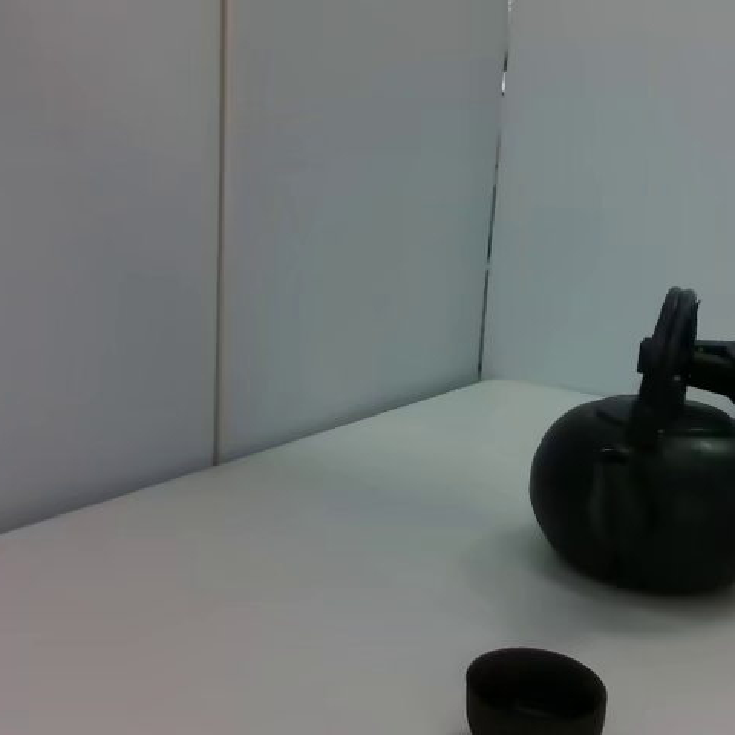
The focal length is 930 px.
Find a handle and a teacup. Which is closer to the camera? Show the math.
Handle: pixel (676, 329), depth ≈ 45.4 cm
Teacup: pixel (535, 692), depth ≈ 36.2 cm
Comparison: 36.2 < 45.4
Answer: teacup
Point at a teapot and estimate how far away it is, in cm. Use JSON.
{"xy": [659, 498], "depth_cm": 44.2}
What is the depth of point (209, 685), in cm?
38.2
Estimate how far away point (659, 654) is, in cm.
42.8
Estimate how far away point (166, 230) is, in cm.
58.7
